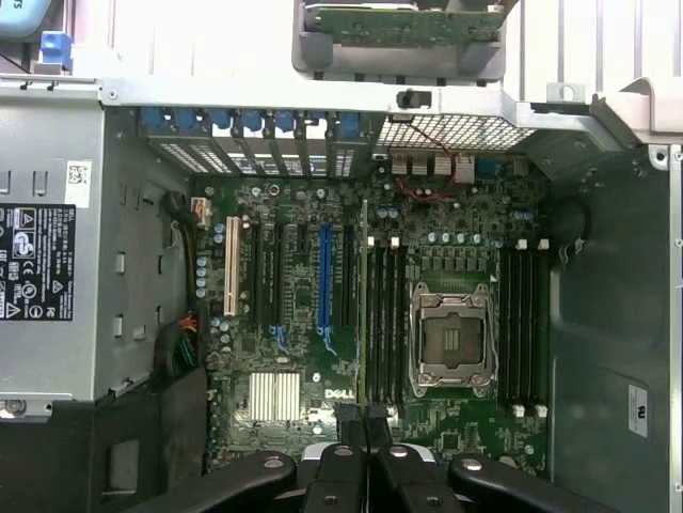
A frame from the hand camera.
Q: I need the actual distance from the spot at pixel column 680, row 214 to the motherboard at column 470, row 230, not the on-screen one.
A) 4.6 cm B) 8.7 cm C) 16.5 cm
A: C)
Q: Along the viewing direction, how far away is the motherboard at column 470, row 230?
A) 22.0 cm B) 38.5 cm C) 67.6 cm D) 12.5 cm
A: B)
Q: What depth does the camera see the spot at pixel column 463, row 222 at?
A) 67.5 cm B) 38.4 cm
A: B)
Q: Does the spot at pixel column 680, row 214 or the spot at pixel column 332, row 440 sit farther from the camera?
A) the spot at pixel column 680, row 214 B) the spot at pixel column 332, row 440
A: B)
